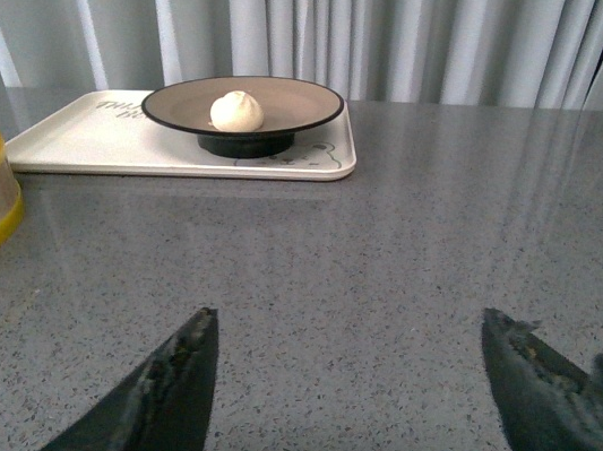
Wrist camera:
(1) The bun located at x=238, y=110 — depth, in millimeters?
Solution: approximately 480 millimeters
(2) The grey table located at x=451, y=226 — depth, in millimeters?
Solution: approximately 386 millimeters
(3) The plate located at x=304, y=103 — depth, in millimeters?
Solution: approximately 561 millimeters
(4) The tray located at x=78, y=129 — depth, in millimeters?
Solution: approximately 581 millimeters
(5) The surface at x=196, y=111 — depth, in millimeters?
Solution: approximately 543 millimeters
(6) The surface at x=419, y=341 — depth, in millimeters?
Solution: approximately 269 millimeters
